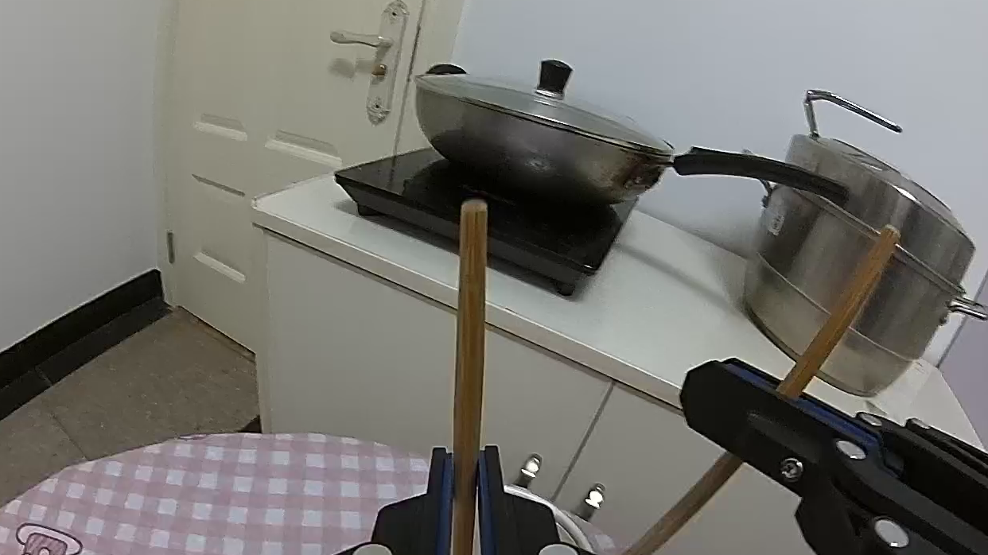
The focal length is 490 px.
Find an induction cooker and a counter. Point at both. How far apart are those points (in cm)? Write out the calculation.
Induction cooker: pixel (501, 215), depth ≈ 47.5 cm
Counter: pixel (618, 317), depth ≈ 43.9 cm
Offset across the image ≈ 14.7 cm
Depth offset = 47.5 - 43.9 = 3.6 cm
Distance = √(offset across the image² + depth offset²) = √(14.7² + 3.6²) = 15.1 cm
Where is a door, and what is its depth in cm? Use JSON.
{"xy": [309, 87], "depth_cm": 94.3}
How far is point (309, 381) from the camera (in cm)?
55.0
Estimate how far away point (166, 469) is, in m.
0.278
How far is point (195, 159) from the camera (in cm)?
119.0
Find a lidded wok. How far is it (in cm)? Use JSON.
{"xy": [539, 142], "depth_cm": 43.7}
